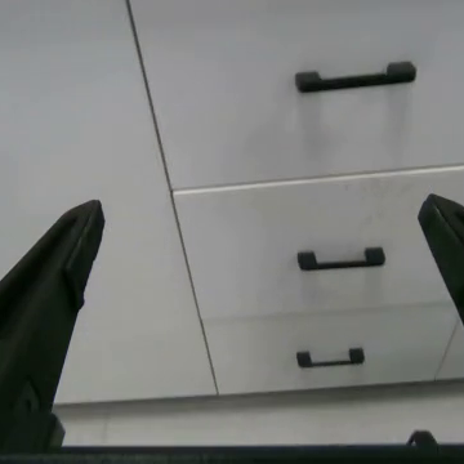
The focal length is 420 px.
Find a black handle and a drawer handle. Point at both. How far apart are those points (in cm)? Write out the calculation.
Black handle: pixel (400, 71), depth ≈ 36.1 cm
Drawer handle: pixel (355, 360), depth ≈ 65.2 cm
Difference across the image ≈ 33.7 cm
Depth difference = 65.2 − 36.1 = 29.1 cm
Total distance = √(difference across the image² + depth difference²) = √(33.7² + 29.1²) = 44.5 cm
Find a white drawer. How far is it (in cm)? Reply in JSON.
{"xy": [249, 130], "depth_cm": 40.6}
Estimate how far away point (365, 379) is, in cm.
71.0
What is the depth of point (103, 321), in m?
0.59
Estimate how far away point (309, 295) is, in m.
0.56
